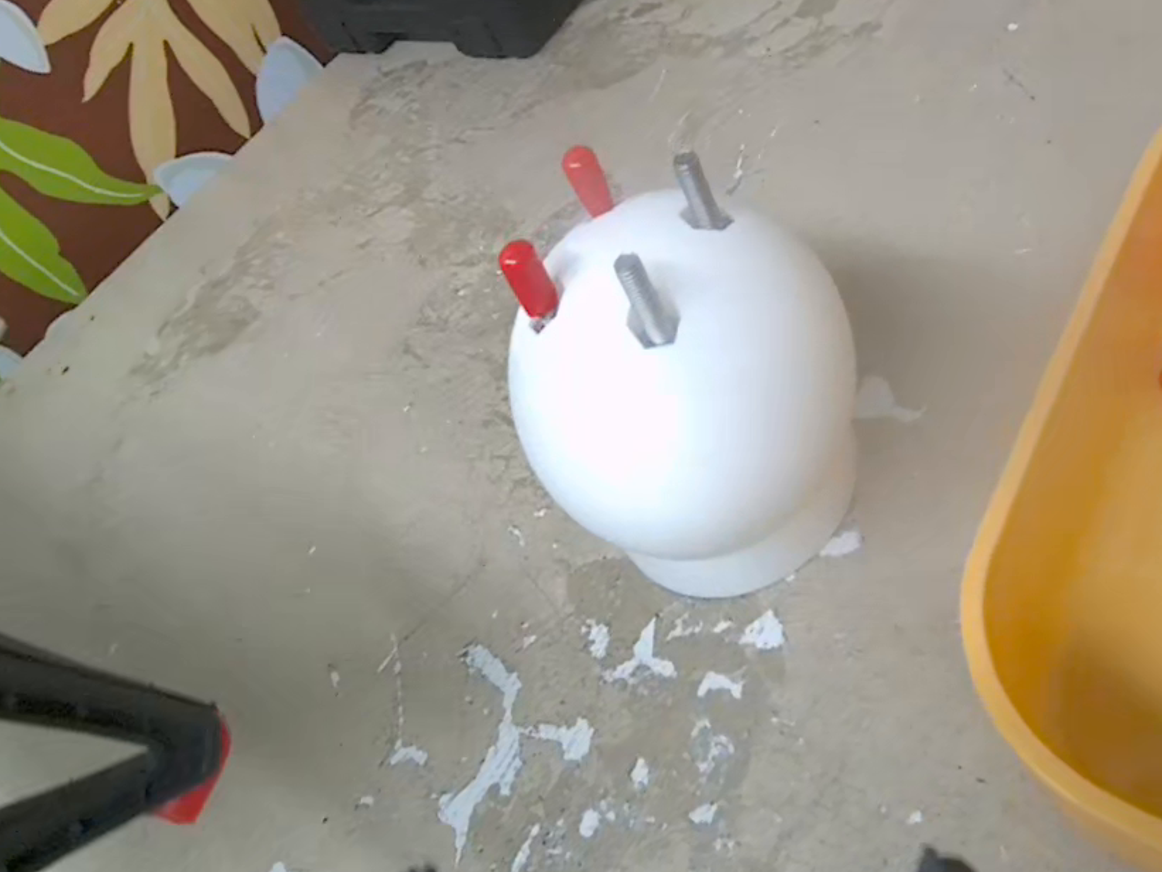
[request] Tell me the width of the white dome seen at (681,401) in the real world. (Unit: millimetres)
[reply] The white dome seen at (681,401): about 108 millimetres.
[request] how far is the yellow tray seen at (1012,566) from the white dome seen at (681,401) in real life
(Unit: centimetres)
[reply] Approximately 9.9 centimetres.
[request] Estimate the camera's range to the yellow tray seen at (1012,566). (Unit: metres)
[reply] Roughly 0.257 metres.
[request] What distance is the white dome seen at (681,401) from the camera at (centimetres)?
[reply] It's about 27.3 centimetres away.
